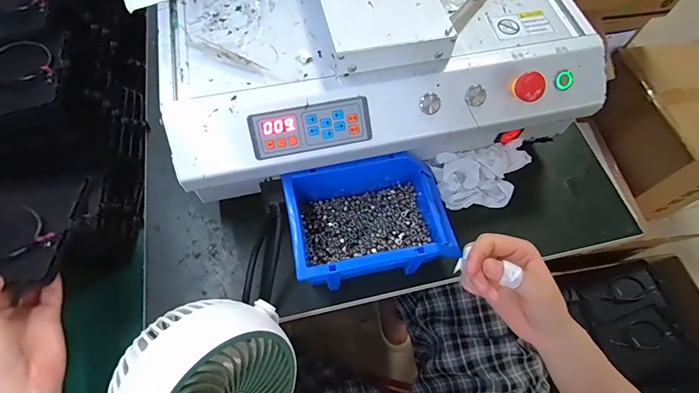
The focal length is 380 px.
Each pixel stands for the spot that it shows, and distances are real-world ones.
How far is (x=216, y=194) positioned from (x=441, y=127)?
10.15 inches

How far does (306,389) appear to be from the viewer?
26.38 inches

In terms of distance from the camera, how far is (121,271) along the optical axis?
45.3cm

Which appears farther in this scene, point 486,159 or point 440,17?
point 486,159

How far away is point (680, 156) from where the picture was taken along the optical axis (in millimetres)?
1018

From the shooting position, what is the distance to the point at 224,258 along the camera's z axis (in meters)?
0.44

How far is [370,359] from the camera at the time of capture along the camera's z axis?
42.88 inches

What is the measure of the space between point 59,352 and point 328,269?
24.1 centimetres

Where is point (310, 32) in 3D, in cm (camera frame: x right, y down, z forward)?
(-4.2, -17.3, 39.6)

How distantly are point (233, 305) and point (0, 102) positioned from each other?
36.2 centimetres

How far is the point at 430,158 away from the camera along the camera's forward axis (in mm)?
481

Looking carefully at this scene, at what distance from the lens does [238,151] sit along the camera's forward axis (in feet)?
1.18

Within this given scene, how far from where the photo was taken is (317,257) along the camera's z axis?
42.6cm

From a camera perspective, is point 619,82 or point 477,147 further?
point 619,82

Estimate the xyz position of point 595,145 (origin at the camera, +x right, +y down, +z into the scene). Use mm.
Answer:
(780, -162, 1192)

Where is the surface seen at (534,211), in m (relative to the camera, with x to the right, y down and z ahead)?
(0.237, 0.019, 0.483)

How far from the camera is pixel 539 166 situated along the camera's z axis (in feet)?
1.67

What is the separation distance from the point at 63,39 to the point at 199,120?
0.792 feet

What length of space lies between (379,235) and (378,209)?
36 mm

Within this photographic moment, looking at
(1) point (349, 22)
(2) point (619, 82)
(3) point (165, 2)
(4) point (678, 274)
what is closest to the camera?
(1) point (349, 22)

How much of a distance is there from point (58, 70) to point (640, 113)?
50.96 inches

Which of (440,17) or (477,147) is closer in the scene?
(440,17)

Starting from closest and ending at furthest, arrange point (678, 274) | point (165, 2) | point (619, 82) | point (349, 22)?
1. point (349, 22)
2. point (165, 2)
3. point (678, 274)
4. point (619, 82)
